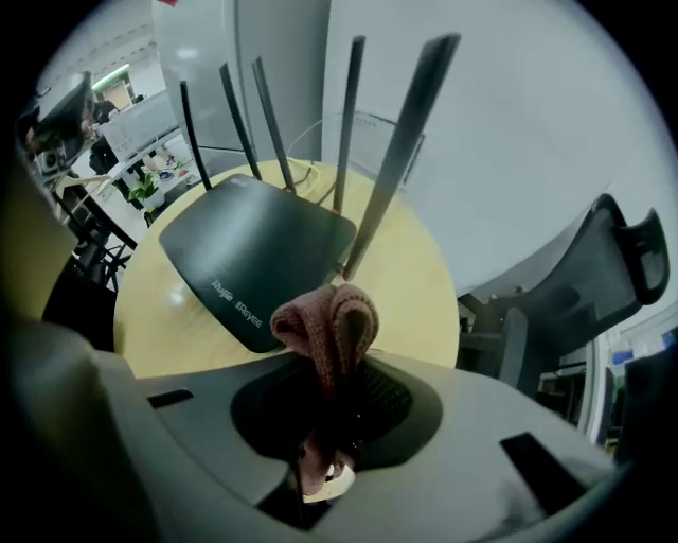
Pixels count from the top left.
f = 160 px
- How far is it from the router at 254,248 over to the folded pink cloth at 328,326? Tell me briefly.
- It comes to 4.9 inches.
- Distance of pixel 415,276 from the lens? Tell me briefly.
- The camera is 8.4 inches from pixel 415,276.
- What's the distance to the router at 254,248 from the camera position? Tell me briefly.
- Looks like 6.3 inches.
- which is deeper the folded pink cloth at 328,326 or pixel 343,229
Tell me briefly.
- Pixel 343,229 is the farther one.
